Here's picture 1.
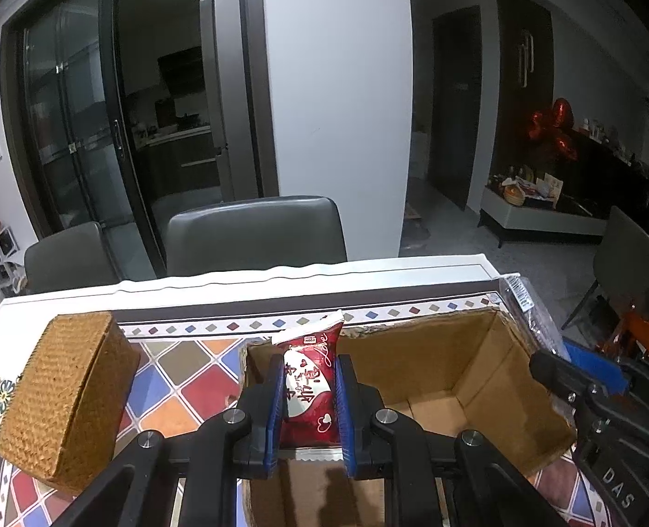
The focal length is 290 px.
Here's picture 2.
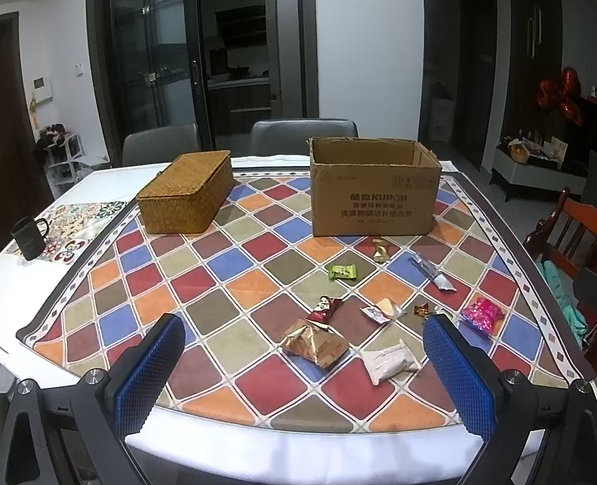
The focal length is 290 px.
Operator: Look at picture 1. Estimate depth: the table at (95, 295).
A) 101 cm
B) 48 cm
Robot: B) 48 cm
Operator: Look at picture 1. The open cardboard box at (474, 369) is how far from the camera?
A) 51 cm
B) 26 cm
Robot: B) 26 cm
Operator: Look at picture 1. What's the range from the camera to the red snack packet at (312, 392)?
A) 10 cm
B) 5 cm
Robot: A) 10 cm
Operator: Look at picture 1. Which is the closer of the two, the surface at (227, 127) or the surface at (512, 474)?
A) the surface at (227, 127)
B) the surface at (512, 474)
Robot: B) the surface at (512, 474)
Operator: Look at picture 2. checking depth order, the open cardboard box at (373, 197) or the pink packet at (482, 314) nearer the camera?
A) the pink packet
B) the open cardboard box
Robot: A) the pink packet
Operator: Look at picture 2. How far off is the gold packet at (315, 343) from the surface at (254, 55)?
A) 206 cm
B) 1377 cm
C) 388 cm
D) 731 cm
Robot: C) 388 cm
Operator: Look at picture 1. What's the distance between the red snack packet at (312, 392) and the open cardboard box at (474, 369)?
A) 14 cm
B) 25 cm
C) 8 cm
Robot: B) 25 cm
